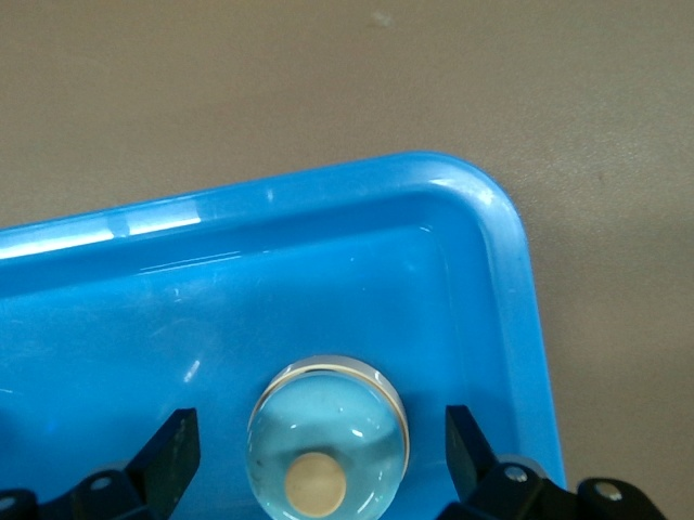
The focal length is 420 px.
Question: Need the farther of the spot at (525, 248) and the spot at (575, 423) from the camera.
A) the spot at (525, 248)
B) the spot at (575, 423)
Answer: B)

